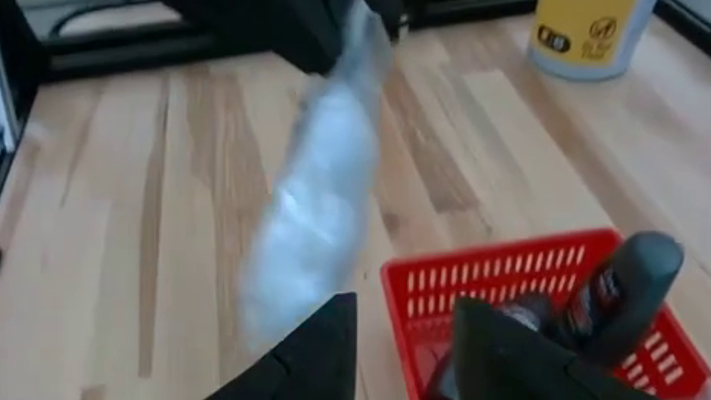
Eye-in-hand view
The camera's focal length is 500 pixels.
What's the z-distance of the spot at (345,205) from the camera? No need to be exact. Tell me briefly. Depth: 138 mm.
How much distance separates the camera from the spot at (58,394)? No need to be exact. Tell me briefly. The spot at (58,394) sits about 308 mm away.
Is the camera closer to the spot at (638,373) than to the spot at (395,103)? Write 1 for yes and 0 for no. 1
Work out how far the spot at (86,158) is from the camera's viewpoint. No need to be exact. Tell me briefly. Roughly 469 mm from the viewpoint.
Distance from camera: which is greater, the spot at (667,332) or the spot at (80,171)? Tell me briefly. The spot at (80,171), by depth.
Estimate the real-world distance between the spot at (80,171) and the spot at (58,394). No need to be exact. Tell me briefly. Roughly 219 mm.
